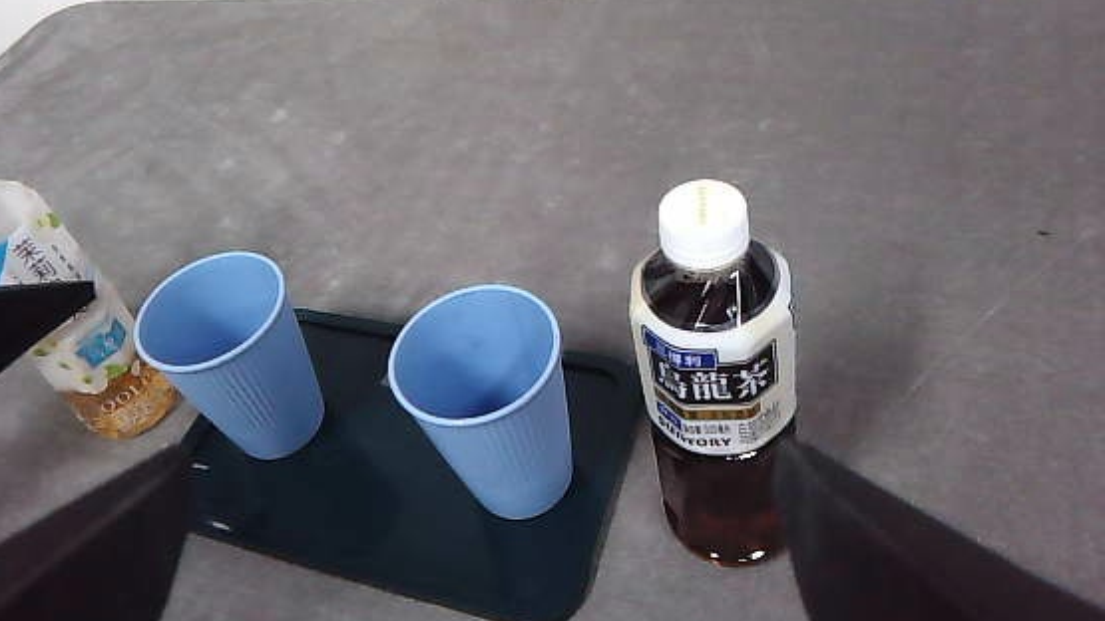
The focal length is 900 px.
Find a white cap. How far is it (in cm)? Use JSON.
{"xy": [703, 229], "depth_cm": 30.8}
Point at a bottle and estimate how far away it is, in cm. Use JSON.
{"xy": [713, 319], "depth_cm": 32.0}
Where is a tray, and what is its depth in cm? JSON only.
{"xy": [363, 506], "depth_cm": 49.7}
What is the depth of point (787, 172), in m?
0.607
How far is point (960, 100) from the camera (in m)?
0.614
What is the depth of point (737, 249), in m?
0.313
